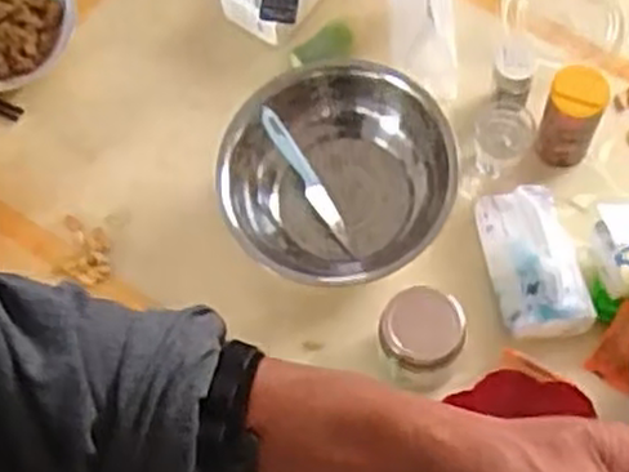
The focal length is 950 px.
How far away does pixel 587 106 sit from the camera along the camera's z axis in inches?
41.61

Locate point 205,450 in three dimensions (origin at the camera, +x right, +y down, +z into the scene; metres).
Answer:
(-0.048, 0.096, 0.415)

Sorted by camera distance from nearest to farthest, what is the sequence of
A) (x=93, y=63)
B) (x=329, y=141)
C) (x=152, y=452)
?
(x=152, y=452) → (x=329, y=141) → (x=93, y=63)

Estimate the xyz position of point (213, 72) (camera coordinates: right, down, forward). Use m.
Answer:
(-0.129, -0.208, 1.266)

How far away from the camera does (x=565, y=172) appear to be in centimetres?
115.1

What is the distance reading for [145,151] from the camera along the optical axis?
1224mm

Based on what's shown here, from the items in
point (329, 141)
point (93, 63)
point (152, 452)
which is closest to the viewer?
point (152, 452)

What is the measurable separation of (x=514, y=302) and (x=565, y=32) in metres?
0.39

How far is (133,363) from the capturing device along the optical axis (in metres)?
0.42

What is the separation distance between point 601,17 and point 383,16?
0.27m

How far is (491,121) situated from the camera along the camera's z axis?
44.64 inches

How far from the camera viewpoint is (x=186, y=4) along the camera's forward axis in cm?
128.6

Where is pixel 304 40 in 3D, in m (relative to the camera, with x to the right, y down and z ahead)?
(-0.010, -0.243, 1.226)

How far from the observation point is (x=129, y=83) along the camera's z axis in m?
1.25

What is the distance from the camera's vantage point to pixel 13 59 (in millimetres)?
1224

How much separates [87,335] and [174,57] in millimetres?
897

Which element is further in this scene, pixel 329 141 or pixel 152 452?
pixel 329 141

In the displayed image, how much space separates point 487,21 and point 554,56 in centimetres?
10.0

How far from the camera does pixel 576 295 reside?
1.00 metres

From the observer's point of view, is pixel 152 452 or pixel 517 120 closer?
pixel 152 452

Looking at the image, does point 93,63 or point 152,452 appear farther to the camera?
point 93,63

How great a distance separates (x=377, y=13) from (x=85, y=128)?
0.39m

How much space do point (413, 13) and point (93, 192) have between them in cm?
45.4
